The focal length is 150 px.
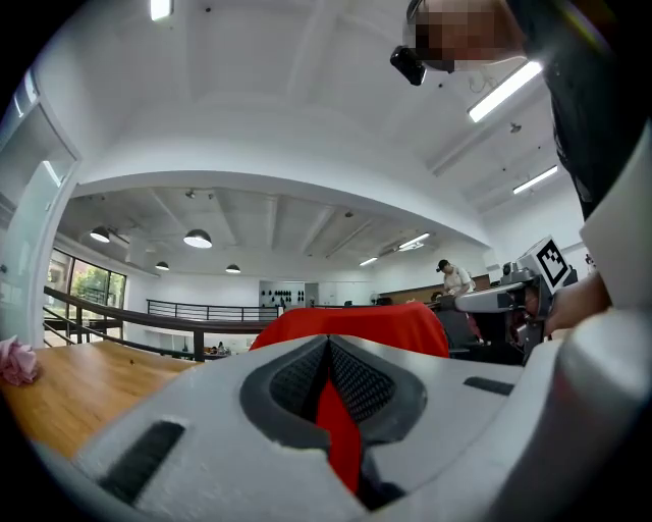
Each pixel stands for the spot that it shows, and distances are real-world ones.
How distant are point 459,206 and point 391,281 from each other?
202.08 inches

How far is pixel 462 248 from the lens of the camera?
4.811 meters

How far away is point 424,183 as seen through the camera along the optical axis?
2443mm

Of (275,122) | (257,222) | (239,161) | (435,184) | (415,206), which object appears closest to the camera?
(239,161)

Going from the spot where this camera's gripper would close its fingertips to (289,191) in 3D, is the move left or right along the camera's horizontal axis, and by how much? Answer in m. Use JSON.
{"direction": "left", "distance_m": 0.385}

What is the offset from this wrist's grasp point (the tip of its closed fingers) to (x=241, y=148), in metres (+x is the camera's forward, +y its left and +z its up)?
(1.131, 0.876, 1.192)

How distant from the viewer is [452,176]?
2.768 meters

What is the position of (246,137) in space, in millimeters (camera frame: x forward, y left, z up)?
(1305, 894, 1355)

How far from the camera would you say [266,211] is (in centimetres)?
454.5

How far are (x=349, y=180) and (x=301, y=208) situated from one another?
10.524 ft

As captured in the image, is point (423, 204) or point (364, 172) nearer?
point (364, 172)

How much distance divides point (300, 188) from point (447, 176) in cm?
361.8

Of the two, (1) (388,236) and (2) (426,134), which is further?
(1) (388,236)

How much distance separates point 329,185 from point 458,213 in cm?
323.8

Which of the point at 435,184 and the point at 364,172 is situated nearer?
the point at 364,172

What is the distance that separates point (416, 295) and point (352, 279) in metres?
3.209

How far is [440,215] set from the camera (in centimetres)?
228.1

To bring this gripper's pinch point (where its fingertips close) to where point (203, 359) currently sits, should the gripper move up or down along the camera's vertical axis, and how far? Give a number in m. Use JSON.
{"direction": "down", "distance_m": 0.627}

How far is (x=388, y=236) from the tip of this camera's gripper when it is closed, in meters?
6.484

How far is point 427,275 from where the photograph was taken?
599.6 cm

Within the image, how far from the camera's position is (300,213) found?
4.800m

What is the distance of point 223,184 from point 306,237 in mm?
5121

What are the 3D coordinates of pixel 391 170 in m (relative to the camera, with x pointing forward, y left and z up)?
(2.085, -1.002, 1.385)

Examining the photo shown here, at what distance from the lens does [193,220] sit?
13.091ft

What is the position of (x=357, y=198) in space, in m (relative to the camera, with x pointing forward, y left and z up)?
(1.614, -0.331, 0.682)

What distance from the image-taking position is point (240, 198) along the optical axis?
3.775 m

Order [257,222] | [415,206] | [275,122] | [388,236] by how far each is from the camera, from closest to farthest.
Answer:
1. [275,122]
2. [415,206]
3. [257,222]
4. [388,236]
